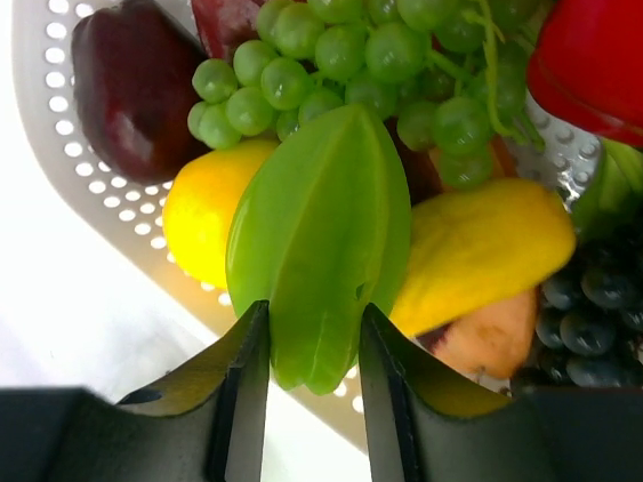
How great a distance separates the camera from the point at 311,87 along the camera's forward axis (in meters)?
0.17

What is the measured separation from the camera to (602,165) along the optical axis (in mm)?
184

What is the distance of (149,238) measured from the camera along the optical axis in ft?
0.74

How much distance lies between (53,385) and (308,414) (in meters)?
0.36

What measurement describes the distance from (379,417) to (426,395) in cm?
2.8

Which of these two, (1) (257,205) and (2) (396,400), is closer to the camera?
(2) (396,400)

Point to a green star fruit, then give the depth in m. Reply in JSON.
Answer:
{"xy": [315, 227], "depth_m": 0.128}

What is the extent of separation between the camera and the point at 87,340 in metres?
0.39

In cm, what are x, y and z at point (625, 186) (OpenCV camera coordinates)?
(11.9, -2.1, 17.4)

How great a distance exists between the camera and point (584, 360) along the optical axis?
17.2 cm

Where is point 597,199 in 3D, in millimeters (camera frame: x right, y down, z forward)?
(116, -17, 187)

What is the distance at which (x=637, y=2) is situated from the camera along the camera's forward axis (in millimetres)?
95

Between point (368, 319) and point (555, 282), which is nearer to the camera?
point (368, 319)

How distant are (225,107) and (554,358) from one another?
17.3 cm

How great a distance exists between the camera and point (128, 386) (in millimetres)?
381

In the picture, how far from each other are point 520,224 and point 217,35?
0.15 m

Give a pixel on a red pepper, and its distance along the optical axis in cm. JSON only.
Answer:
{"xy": [624, 56], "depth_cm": 10.1}

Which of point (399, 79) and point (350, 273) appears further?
point (399, 79)

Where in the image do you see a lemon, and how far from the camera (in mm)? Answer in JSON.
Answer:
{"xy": [207, 227], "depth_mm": 187}

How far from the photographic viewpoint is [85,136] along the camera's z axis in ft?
0.74

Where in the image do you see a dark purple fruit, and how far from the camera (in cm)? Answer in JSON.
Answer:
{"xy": [138, 78], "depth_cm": 20.1}
